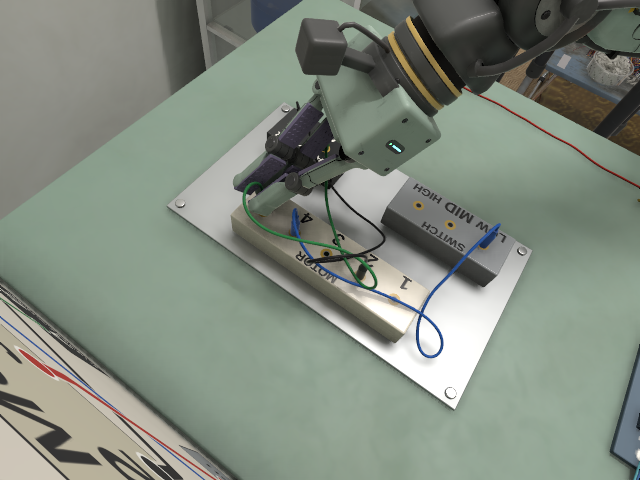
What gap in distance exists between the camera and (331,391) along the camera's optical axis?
359mm

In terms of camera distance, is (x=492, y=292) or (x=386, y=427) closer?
(x=386, y=427)

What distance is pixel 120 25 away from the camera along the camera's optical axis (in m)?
1.000

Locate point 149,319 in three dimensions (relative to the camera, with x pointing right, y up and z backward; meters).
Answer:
(-0.150, -0.070, -0.372)

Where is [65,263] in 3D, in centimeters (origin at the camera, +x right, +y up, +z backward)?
(-23.3, -2.2, -38.8)

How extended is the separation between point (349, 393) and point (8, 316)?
265mm

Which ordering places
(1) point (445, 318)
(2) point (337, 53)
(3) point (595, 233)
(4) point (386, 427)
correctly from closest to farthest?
(2) point (337, 53) < (4) point (386, 427) < (1) point (445, 318) < (3) point (595, 233)

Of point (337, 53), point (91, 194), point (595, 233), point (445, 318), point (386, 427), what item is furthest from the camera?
point (595, 233)

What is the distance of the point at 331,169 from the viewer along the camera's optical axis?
32.0 centimetres

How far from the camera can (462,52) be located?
0.255 m

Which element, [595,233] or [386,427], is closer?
[386,427]

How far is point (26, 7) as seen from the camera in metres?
0.809

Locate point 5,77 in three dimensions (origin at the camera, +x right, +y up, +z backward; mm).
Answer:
(-629, 325, -848)

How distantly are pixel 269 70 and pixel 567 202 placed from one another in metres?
0.396

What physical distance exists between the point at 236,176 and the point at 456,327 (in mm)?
243

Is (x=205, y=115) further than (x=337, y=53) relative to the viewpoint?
Yes

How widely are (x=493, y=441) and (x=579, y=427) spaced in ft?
0.266

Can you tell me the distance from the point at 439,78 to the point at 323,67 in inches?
2.90

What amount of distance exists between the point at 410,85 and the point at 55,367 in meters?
0.241

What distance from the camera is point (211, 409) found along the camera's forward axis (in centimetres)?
34.2

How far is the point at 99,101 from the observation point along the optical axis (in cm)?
107.1

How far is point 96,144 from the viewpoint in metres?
1.141

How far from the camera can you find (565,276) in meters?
0.440
